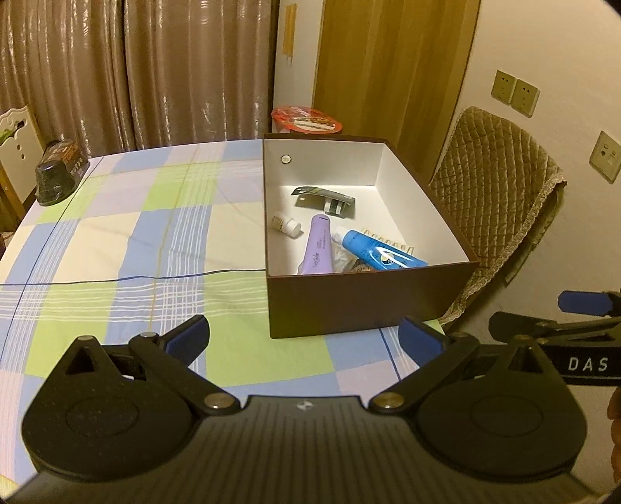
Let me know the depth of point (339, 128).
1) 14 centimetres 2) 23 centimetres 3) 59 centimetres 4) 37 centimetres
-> 3
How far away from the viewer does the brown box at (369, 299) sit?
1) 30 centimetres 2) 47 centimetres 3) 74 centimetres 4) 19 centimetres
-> 1
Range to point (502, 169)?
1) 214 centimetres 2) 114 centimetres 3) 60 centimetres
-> 3
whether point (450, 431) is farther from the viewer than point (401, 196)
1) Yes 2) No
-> 2
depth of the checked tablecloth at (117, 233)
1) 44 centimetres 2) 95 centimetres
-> 1
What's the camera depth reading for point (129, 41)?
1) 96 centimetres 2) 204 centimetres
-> 1
